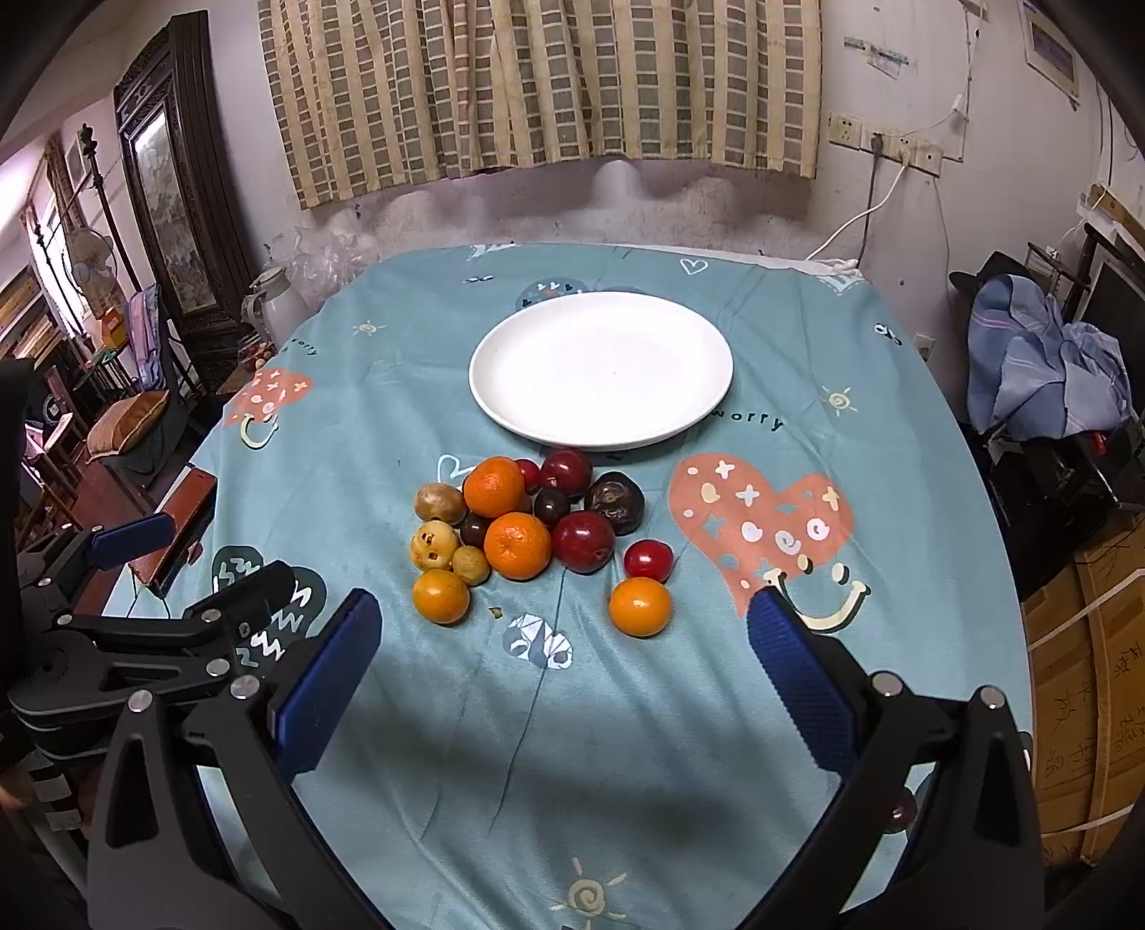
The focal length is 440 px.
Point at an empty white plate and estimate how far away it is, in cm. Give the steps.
Location: (602, 369)
Endpoints: (469, 371), (733, 371)
Size in pixels = 733 − 469 = 264 px
True size ≈ 25.4 cm
Depth = focal length × true size ÷ size in pixels = 440 × 25.4 ÷ 264 = 42.3 cm
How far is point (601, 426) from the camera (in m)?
0.386
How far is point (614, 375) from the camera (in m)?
0.432
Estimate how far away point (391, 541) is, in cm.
33.2
